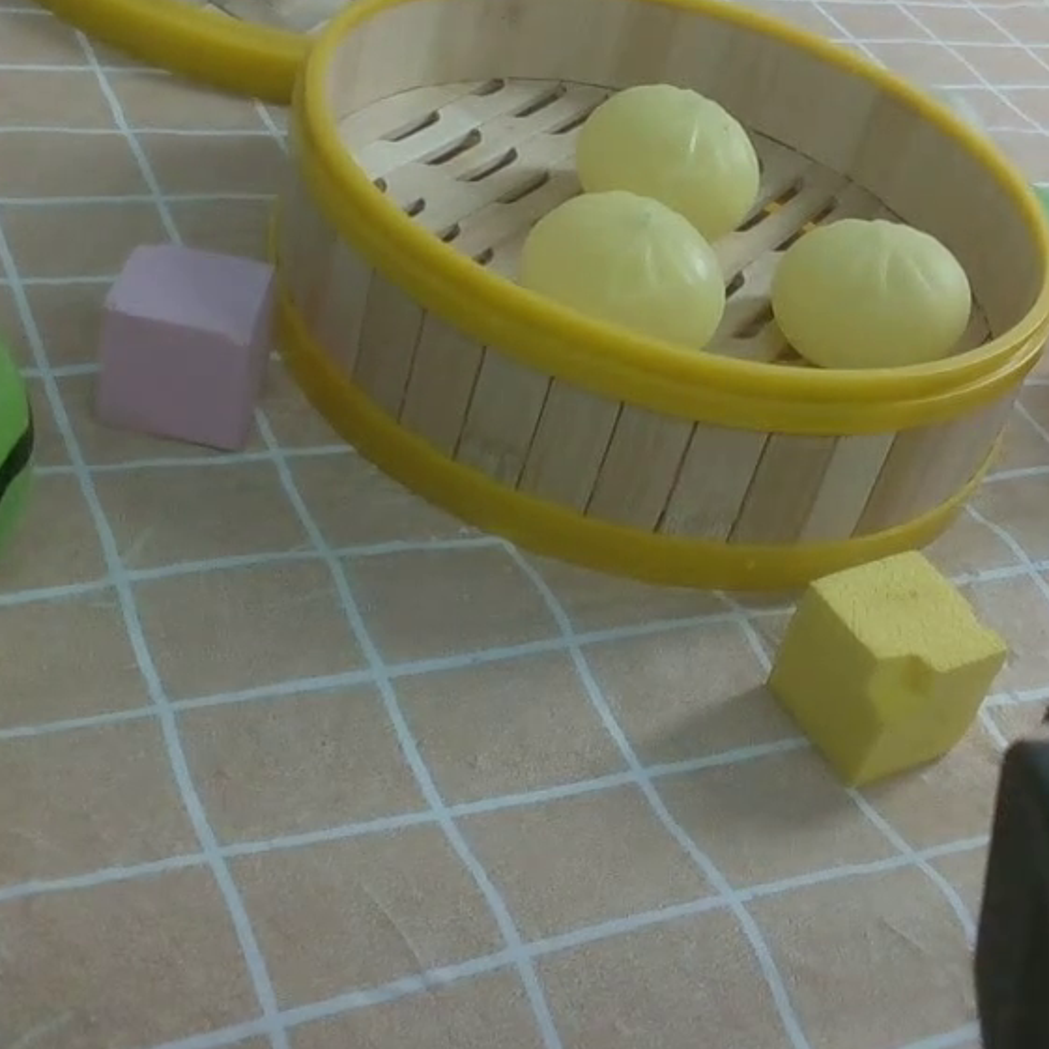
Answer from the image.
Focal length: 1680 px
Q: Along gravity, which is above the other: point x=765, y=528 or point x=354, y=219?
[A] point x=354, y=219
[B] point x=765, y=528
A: [A] point x=354, y=219
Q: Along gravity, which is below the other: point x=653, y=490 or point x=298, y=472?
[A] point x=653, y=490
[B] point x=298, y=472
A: [B] point x=298, y=472
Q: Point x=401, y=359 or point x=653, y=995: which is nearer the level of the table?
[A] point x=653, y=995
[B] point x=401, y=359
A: [A] point x=653, y=995
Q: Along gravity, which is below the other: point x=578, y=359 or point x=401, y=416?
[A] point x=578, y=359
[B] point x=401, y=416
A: [B] point x=401, y=416
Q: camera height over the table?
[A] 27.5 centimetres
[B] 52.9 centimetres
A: [A] 27.5 centimetres
